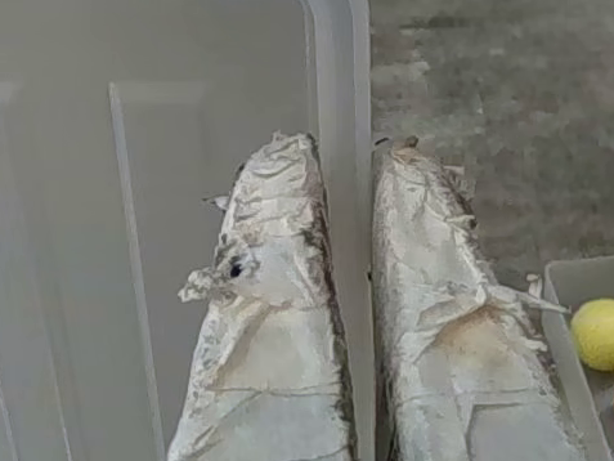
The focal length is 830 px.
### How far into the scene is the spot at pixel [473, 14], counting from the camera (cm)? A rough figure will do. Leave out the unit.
116

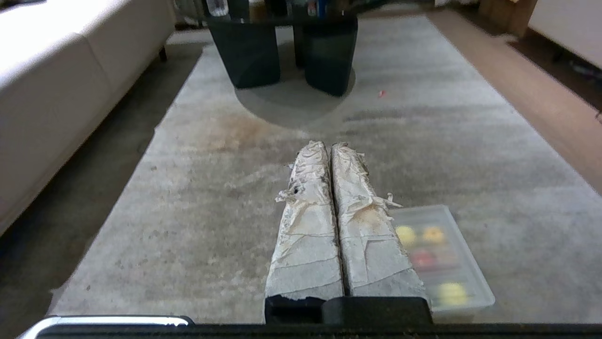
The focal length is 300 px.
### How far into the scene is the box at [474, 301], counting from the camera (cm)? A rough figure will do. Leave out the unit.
66

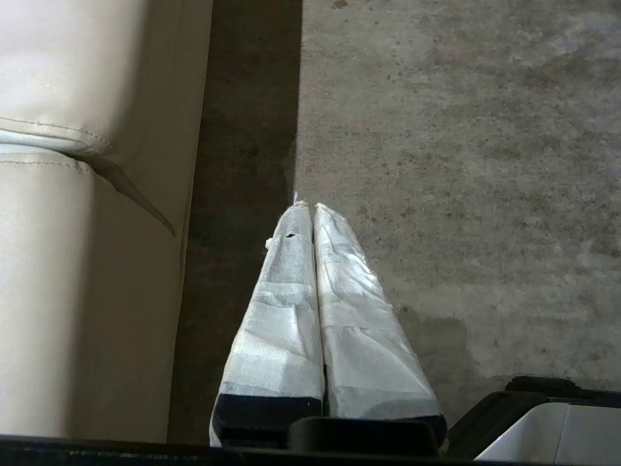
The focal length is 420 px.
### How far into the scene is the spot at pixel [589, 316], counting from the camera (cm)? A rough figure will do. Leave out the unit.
67

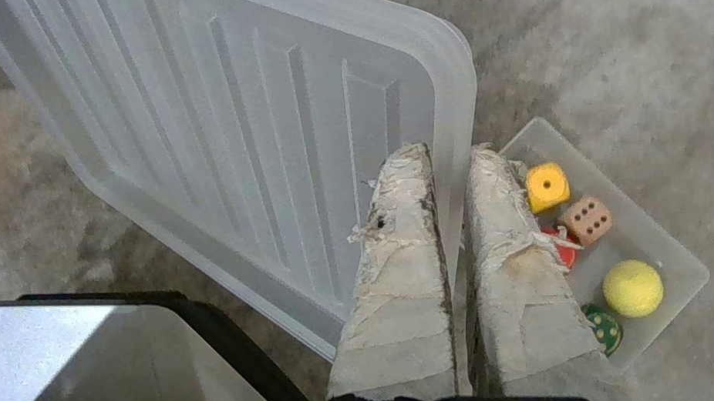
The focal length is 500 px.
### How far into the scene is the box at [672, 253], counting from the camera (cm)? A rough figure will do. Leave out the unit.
54

